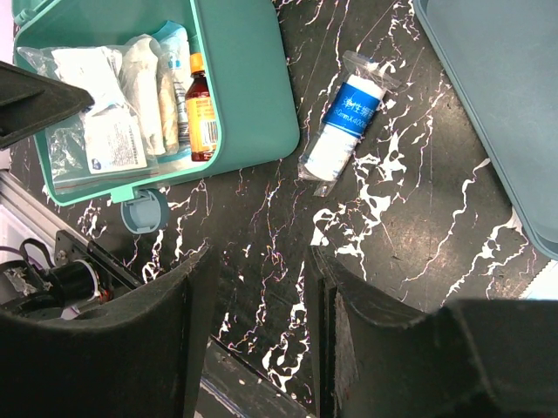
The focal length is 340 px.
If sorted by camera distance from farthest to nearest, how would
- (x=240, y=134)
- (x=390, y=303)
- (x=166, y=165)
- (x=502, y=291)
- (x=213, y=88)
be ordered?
(x=166, y=165) > (x=502, y=291) > (x=240, y=134) > (x=213, y=88) > (x=390, y=303)

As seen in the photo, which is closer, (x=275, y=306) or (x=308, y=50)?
(x=308, y=50)

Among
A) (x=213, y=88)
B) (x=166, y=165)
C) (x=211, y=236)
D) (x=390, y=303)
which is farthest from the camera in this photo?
(x=211, y=236)

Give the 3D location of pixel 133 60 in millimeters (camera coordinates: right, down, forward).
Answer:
(-139, -145, 324)

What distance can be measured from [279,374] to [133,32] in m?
0.39

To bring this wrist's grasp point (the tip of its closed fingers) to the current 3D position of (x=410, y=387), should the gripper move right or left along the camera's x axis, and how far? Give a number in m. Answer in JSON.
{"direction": "right", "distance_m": 0.027}

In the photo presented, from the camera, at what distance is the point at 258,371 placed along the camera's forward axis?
1.300ft

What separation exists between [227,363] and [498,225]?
1.094ft

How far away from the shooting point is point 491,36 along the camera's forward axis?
0.23 meters

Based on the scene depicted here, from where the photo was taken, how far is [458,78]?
8.86 inches

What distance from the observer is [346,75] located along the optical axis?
11.31 inches

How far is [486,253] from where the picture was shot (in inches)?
10.18

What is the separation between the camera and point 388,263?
29.8cm

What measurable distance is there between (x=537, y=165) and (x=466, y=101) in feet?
0.22

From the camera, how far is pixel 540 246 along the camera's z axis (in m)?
0.22

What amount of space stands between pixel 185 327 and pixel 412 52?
0.26 metres

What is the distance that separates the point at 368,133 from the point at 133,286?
37.8 centimetres

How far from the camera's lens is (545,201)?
23.3 centimetres

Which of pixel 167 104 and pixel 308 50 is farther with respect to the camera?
pixel 167 104

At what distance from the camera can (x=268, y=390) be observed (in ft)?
1.29

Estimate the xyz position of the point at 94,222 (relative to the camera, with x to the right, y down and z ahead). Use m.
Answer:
(-0.274, 0.015, 0.504)

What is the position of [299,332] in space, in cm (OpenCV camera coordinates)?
(2.1, 12.5, 35.7)

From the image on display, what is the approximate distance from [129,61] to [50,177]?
132 millimetres

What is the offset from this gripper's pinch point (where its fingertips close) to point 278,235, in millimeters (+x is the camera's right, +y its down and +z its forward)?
(7, 7, 200)

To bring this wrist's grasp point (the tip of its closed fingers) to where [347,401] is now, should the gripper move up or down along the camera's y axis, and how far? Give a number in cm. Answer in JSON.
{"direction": "down", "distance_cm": 2.6}

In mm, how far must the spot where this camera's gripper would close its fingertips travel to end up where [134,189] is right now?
152
